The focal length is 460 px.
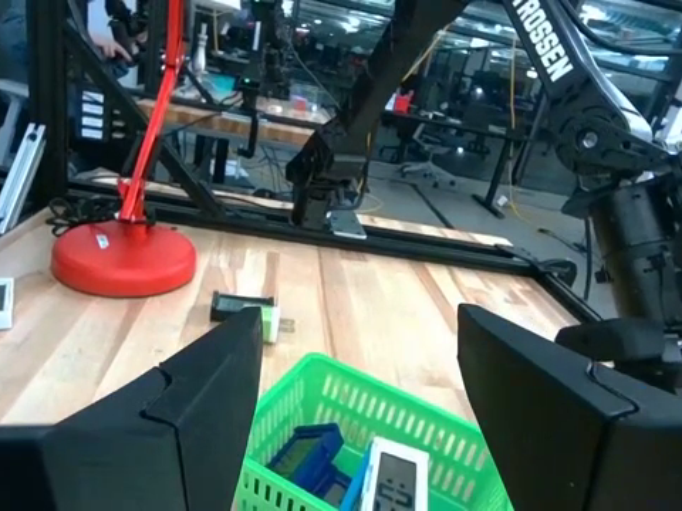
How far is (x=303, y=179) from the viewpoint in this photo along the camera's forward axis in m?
0.642

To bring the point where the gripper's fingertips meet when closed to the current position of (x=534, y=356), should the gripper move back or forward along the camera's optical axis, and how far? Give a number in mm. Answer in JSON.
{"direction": "back", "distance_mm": 31}

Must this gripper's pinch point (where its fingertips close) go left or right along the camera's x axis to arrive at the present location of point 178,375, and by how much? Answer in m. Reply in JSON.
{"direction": "left", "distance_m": 0.032}

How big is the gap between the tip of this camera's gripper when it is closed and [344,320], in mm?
398

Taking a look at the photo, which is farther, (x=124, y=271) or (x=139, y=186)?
(x=139, y=186)

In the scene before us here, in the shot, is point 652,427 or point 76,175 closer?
point 652,427

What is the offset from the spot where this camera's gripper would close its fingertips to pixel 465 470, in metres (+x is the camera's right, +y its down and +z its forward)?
(0.074, 0.123, 0.195)

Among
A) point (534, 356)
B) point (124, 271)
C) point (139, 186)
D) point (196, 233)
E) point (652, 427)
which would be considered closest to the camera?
point (652, 427)

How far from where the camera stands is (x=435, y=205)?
408.0cm

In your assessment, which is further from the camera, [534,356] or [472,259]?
[472,259]

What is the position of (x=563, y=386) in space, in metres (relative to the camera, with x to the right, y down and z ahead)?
(0.032, 0.019, 0.068)

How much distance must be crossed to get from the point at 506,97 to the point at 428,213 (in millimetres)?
1723

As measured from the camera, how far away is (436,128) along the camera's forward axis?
4.539m

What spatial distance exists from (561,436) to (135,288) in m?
0.449

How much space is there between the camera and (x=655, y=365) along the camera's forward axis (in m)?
0.310

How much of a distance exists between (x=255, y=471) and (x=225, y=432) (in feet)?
0.601

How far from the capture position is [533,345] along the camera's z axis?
0.083 metres

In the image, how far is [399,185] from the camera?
452.4 cm

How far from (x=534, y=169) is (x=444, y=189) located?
43.54 inches

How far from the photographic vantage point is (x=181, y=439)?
0.197ft

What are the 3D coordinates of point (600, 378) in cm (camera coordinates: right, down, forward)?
(3.9, 1.8, 7.1)

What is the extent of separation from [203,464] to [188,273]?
0.457m

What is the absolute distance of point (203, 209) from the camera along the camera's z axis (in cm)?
65.3

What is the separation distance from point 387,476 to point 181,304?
0.925ft

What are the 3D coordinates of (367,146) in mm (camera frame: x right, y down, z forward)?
(34, -142, 607)

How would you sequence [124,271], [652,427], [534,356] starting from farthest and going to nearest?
[124,271] → [534,356] → [652,427]

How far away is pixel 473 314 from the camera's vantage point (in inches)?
3.87
